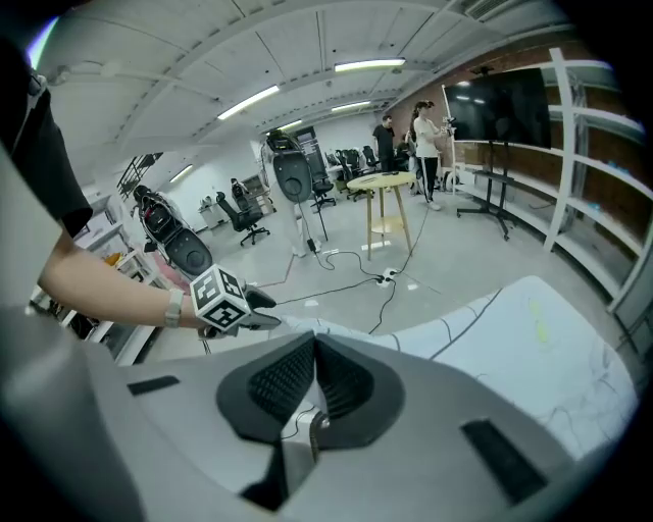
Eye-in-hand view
- Q: distance between pixel x=388, y=296 and pixel x=371, y=140?
a. 6.30 meters b. 10.50 meters
- a
- distance pixel x=362, y=231 and pixel x=422, y=159
a. 1.51 meters b. 0.75 meters c. 0.19 meters d. 0.37 meters
- a
- Distance, pixel x=404, y=326 to pixel x=373, y=220?
a. 0.70 meters b. 1.07 meters
- b
- Which one is less deep in the scene, pixel x=216, y=164 or pixel x=422, y=159?
a. pixel x=216, y=164 b. pixel x=422, y=159
- b
- How far from the camera would you say pixel x=362, y=231 is?
a. 0.95 meters b. 1.96 meters
- b
